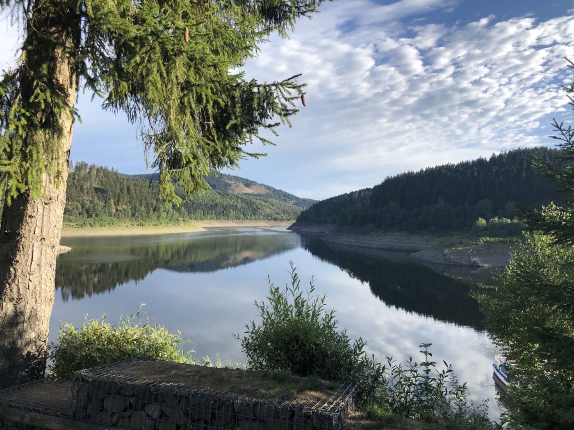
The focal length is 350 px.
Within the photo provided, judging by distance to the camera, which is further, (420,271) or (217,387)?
(420,271)

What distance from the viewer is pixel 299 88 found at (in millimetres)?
5215

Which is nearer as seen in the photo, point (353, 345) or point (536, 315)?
point (353, 345)

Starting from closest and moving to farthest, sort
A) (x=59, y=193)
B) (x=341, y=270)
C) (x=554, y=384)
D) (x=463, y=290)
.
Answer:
(x=554, y=384) → (x=59, y=193) → (x=463, y=290) → (x=341, y=270)

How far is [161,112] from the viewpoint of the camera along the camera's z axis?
16.4 ft

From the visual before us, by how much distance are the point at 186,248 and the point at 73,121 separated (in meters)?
48.4

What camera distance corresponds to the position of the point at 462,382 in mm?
11797

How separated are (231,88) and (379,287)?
25258 mm

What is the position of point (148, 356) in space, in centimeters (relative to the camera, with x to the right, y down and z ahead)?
(-210, 215, 524)

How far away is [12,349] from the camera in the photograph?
4246mm

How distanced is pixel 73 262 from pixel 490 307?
32.8m

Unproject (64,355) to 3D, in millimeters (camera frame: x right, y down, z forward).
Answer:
(-3194, 2013, 4977)

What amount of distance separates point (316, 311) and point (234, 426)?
2.01 meters

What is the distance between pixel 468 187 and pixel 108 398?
83.8 m

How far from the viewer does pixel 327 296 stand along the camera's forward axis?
22938 mm

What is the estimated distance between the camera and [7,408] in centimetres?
358

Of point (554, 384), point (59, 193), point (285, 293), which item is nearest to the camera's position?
point (554, 384)

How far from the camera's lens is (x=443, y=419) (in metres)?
3.89

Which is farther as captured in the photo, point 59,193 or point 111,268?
point 111,268

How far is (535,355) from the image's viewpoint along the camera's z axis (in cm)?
383

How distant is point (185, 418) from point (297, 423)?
3.54 feet

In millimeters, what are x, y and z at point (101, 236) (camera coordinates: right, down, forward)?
(-36226, 4132, 67938)

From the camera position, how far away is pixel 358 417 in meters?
3.43
